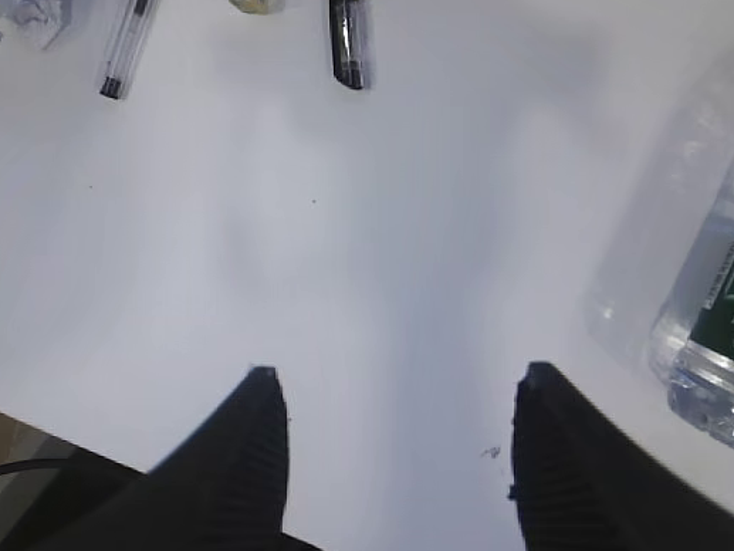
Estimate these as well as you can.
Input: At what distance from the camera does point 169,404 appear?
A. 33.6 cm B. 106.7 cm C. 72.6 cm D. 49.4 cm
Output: A.
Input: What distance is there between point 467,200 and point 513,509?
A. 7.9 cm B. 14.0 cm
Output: B.
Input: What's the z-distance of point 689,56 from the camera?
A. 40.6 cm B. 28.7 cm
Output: B.
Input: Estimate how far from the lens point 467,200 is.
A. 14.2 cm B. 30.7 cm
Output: B.
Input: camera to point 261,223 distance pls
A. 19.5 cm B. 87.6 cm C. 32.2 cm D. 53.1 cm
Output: C.
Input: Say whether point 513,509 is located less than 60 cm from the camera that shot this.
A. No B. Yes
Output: B.
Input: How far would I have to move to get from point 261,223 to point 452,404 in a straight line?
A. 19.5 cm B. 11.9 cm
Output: B.
